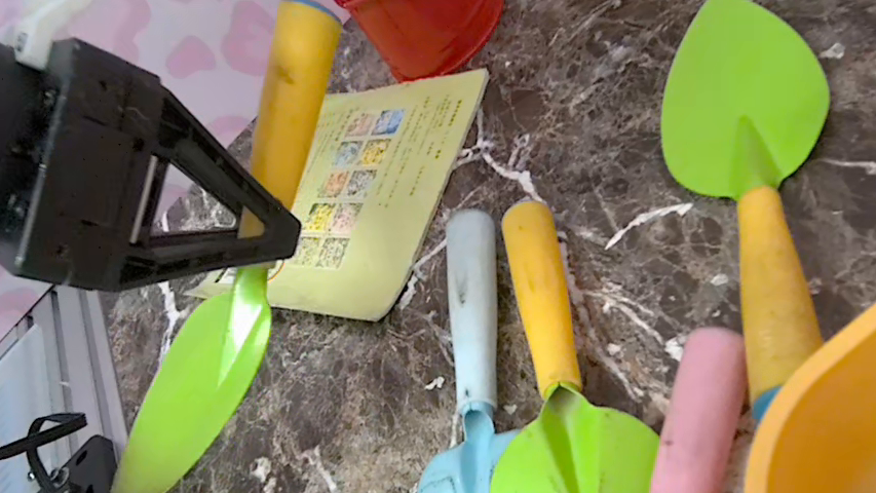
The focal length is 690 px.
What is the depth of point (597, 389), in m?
0.30
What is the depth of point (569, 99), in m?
0.39
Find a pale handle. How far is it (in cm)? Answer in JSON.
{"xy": [468, 232], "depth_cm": 34.1}
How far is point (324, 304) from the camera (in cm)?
40.4
